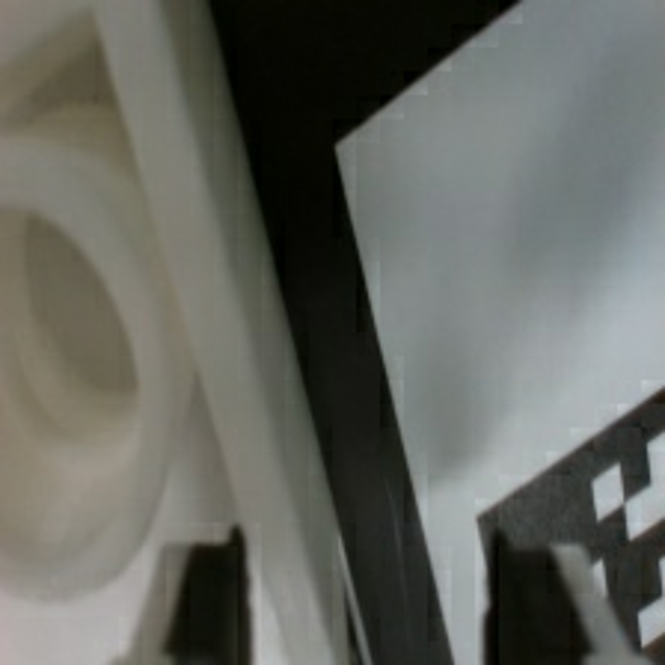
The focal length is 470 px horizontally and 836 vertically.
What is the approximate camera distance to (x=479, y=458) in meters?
0.10

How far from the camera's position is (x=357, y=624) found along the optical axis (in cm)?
10.3

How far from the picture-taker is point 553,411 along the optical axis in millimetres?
97

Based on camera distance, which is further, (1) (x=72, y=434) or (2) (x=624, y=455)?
(2) (x=624, y=455)

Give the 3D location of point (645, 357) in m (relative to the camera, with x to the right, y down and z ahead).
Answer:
(0.063, 0.003, 0.096)

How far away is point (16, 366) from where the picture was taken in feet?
0.24

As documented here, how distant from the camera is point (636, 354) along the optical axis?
96 millimetres

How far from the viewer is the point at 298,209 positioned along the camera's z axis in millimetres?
85

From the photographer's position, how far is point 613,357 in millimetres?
95

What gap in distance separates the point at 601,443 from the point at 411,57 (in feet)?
0.20

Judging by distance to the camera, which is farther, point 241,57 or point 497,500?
point 497,500

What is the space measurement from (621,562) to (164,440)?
3.92 inches

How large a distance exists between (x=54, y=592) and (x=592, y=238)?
3.72 inches

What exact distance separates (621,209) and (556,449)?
3.0 centimetres

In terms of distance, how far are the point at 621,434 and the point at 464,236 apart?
44mm

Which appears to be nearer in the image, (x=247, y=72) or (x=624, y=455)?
(x=247, y=72)

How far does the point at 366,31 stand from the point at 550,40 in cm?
3.3

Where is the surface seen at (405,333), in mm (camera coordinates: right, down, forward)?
(13, 1, 91)

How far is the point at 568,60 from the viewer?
0.274 feet

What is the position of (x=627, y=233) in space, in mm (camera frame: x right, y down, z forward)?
(56, -10, 90)

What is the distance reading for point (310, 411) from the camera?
0.09m
